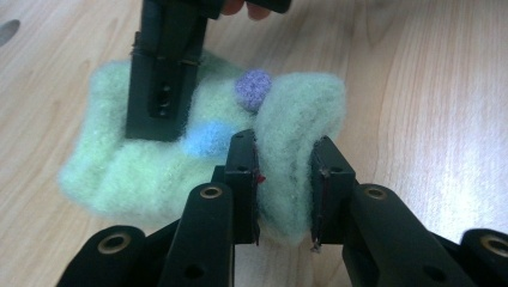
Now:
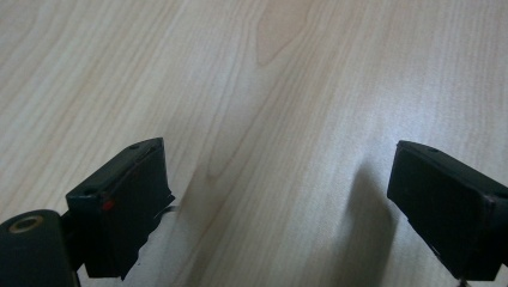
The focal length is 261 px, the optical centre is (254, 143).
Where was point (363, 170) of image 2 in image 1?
out of view
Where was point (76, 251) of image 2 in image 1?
on the gripper
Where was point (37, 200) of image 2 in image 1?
out of view
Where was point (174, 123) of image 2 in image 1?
out of view
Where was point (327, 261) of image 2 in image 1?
out of view
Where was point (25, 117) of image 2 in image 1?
out of view
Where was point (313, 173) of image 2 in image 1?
out of view
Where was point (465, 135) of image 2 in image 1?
out of view
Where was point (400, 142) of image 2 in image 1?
on the gripper
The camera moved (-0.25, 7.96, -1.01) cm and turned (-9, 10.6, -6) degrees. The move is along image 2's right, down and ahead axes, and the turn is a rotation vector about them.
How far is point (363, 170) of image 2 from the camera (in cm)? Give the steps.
Same point in image 1: out of view, so can't triangulate
Estimated depth ≈ 10.7 cm
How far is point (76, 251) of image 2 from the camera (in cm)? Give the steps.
Same point in image 1: it moves with the camera, so can't triangulate
Estimated depth ≈ 6.0 cm
